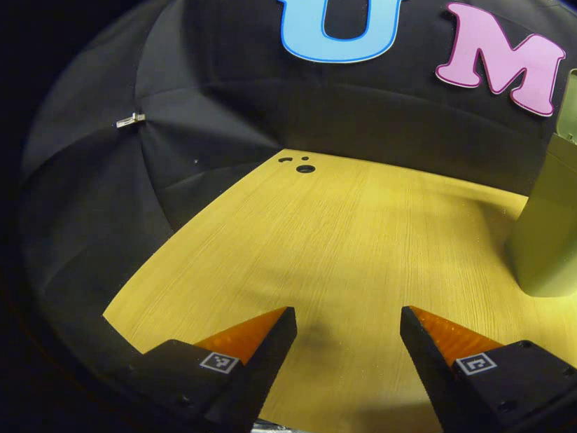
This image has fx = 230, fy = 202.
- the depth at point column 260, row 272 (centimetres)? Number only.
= 33.3
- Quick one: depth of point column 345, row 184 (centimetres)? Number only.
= 53.7
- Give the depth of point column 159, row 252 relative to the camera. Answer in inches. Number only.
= 14.7
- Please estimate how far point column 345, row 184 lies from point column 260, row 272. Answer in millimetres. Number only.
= 333
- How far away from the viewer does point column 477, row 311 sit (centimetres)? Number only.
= 21.5
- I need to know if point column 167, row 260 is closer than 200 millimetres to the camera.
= Nope.
